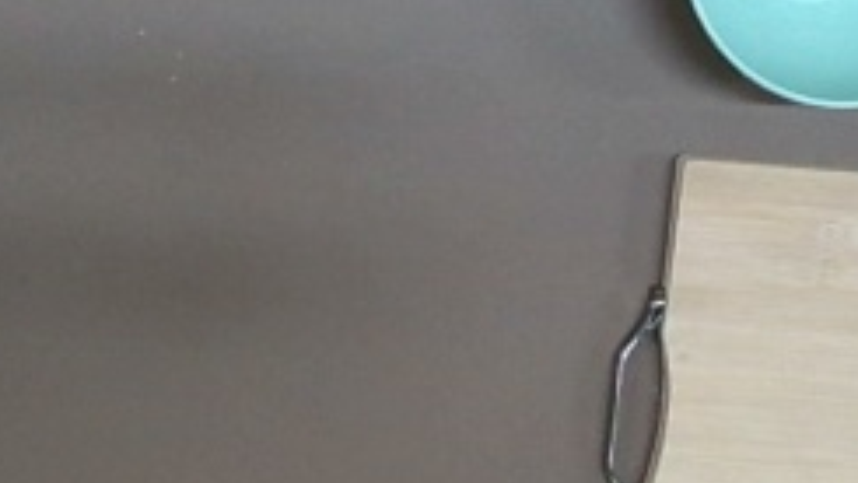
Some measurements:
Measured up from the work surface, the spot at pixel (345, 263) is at 0mm.
